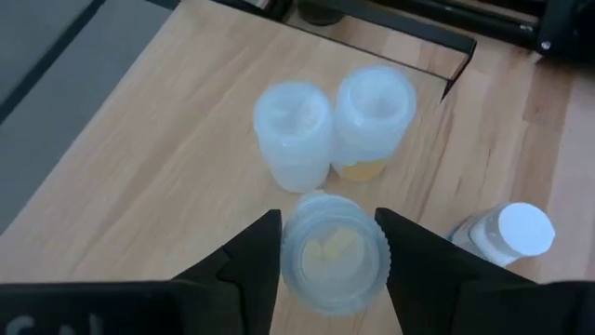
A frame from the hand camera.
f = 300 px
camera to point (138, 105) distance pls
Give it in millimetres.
188 mm.

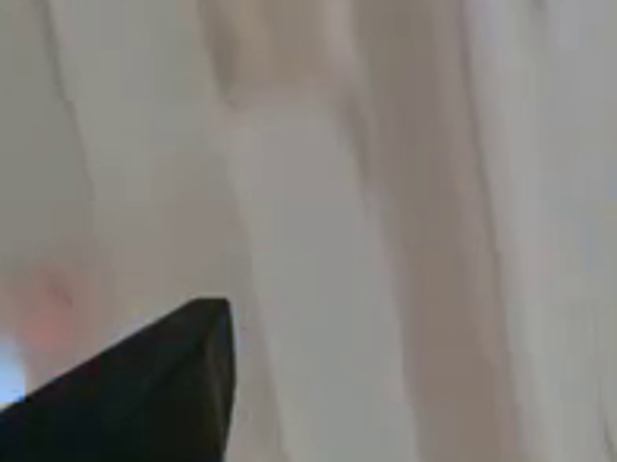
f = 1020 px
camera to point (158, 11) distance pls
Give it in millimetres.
311 mm.

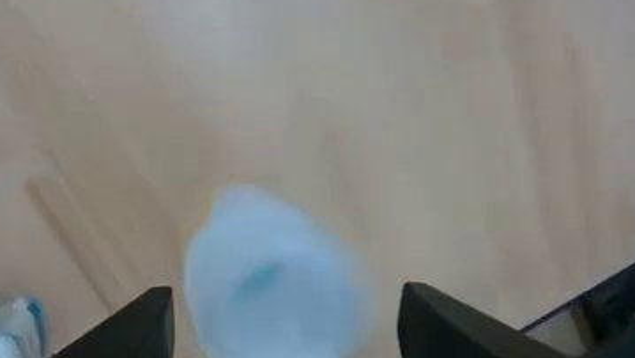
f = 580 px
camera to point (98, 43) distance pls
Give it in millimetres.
148 mm.

